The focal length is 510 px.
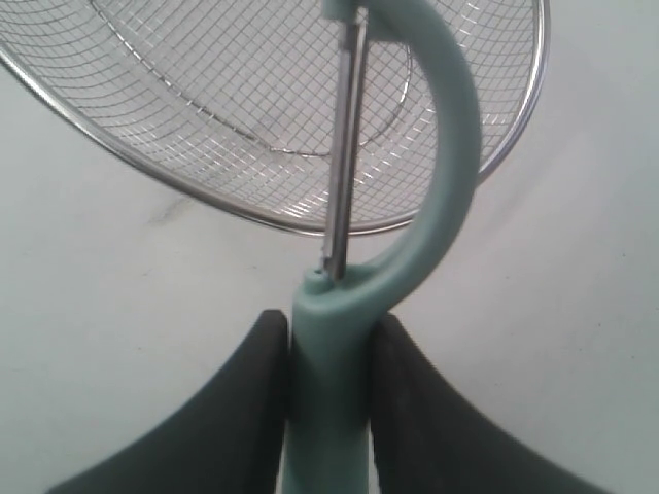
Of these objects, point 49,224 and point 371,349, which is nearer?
point 371,349

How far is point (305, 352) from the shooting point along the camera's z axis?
0.353ft

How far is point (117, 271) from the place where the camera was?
26.3 cm

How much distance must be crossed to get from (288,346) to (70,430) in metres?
0.201

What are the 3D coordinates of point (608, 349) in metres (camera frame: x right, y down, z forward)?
(0.158, 0.071, 0.289)

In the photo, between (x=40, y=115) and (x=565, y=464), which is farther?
(x=40, y=115)

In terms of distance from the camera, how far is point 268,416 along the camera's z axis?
0.293ft

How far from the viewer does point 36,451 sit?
0.252 meters

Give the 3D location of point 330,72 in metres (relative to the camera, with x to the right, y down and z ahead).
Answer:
(0.002, -0.083, 0.281)

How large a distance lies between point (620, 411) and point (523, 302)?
0.082 metres

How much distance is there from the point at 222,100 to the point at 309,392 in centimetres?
20.1

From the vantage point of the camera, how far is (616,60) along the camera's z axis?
0.302 meters

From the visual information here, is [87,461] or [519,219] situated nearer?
[87,461]

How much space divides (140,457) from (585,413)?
286 mm

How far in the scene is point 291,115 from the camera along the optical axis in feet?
0.909

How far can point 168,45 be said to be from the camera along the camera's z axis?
0.273m

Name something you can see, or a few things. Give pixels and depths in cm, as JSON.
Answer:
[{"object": "peeler", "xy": [453, 135], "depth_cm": 10.4}]

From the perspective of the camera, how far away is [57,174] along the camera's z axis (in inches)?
10.37
